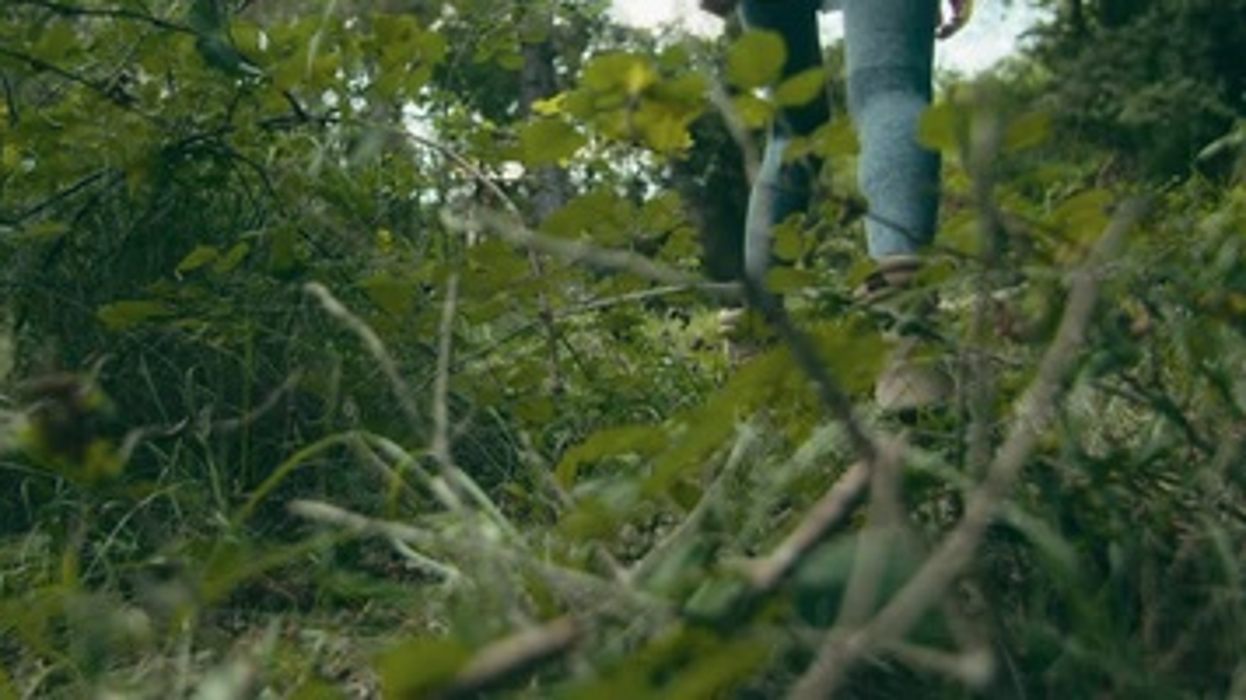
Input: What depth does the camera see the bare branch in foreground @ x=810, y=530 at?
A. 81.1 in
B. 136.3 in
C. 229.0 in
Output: A
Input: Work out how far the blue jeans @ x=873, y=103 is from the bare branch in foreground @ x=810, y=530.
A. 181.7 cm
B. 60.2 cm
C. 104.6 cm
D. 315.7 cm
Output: A
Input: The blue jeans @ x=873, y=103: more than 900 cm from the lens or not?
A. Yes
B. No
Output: B
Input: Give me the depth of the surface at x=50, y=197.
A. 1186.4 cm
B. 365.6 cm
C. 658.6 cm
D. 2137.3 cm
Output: B
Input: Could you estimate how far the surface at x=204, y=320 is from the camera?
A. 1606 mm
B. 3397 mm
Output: B
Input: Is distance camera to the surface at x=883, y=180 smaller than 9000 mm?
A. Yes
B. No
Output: A
